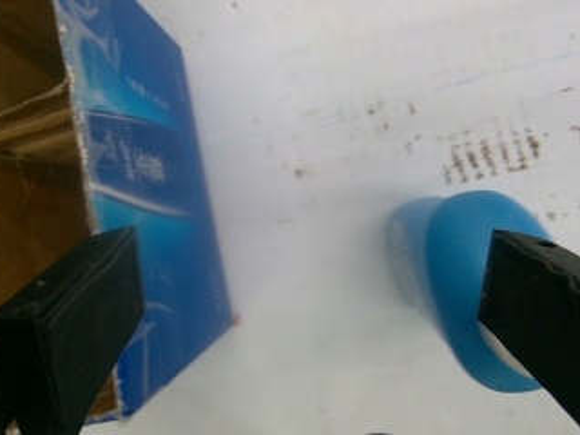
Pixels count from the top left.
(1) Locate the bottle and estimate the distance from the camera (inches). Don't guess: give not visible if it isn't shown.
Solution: column 466, row 280, 6 inches
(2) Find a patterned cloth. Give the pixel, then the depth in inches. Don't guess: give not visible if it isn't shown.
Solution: not visible
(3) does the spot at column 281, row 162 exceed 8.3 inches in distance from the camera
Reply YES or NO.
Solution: YES.
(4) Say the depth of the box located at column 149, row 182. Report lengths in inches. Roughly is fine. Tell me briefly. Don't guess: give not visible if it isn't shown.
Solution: Measured from the camera, the box located at column 149, row 182 is 9 inches away.
